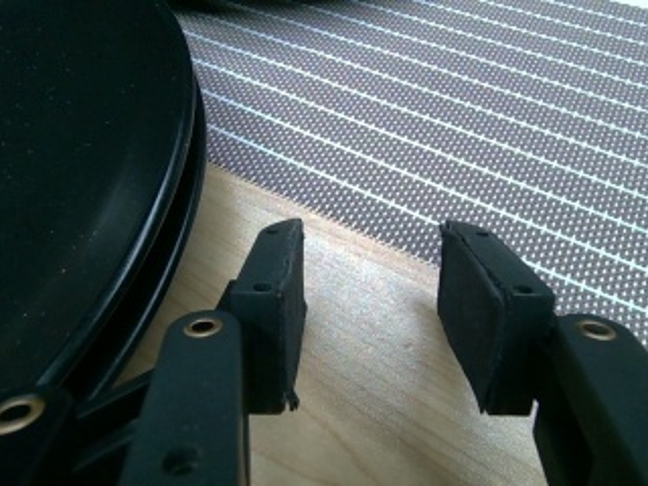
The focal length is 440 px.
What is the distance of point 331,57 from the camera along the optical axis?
0.17 m

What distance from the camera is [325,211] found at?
0.13 m

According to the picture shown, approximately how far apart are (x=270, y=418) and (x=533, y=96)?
0.14 m

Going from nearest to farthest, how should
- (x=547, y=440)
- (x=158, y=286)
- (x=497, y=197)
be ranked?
1. (x=547, y=440)
2. (x=158, y=286)
3. (x=497, y=197)

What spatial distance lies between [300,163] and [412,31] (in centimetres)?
7.9

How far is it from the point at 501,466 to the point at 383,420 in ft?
0.09

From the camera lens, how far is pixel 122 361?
8.1 centimetres

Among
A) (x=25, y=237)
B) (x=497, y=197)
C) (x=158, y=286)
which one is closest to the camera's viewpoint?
(x=158, y=286)

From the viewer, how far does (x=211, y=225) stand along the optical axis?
13.1 cm

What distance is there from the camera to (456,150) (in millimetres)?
140

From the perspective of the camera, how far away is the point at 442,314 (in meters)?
0.11

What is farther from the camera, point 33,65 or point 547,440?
point 33,65

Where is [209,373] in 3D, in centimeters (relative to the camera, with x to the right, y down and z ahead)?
(-1.5, 1.7, 5.8)

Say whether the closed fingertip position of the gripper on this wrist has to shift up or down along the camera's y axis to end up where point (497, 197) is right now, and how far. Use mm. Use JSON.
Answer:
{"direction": "up", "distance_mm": 20}

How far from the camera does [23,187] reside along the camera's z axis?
11.6cm

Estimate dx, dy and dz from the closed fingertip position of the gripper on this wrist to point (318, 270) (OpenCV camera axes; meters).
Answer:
(-0.014, 0.001, 0.009)

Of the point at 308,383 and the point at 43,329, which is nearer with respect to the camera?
the point at 43,329

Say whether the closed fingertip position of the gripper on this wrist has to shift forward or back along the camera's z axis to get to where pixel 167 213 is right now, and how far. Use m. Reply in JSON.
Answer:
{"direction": "back", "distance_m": 0.018}

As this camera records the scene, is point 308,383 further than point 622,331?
Yes

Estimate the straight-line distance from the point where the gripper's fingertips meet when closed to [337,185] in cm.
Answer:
3.5

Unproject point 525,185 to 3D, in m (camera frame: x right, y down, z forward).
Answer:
(0.061, -0.018, 0.132)

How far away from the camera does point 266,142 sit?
0.15 m

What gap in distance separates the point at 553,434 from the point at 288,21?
0.17 metres

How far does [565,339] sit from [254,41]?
15.9cm

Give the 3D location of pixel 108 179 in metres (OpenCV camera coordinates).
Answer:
(-0.053, -0.016, 0.109)

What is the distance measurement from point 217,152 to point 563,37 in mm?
140

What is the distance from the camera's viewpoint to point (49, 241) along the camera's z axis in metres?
0.11
